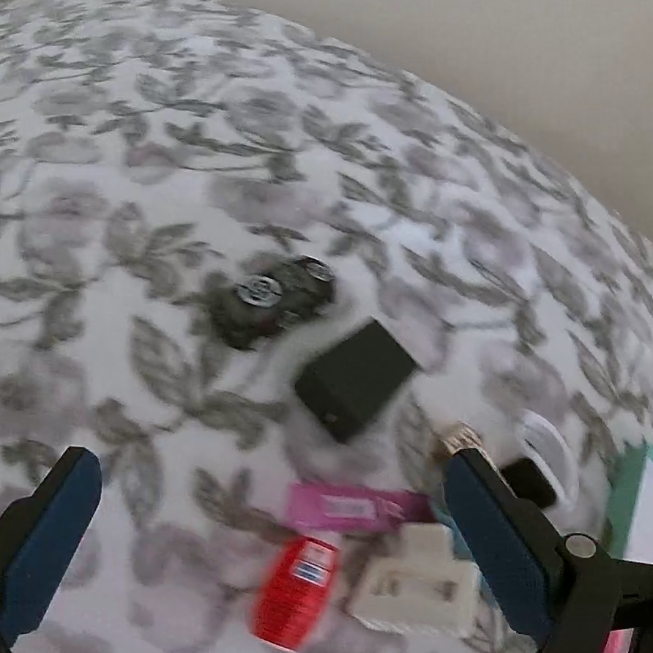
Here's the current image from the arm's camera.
Taking its longest dimension, the black box at 354,379 measures about 5.5 centimeters.
In reality, the black box at 354,379 is 3.8 centimeters wide.
Taking its longest dimension, the black toy car at 265,303 measures about 7.4 centimeters.
A grasp on the black toy car at 265,303 requires a jaw opening of about 3.3 centimeters.
In camera coordinates, the black toy car at 265,303 has a depth of 22.5 centimeters.
